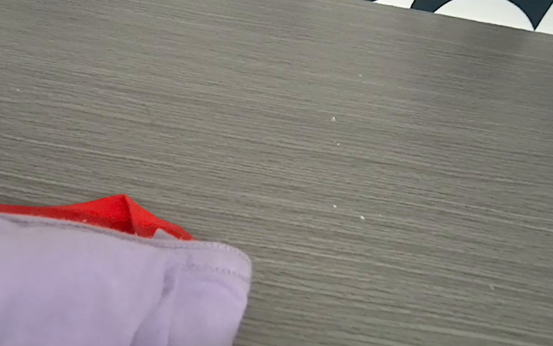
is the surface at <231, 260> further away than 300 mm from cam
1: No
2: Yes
1
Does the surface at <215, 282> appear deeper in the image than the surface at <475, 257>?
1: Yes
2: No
2
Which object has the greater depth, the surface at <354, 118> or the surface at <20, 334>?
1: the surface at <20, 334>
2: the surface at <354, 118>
2
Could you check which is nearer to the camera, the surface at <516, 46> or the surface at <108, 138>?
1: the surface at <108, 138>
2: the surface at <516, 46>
1
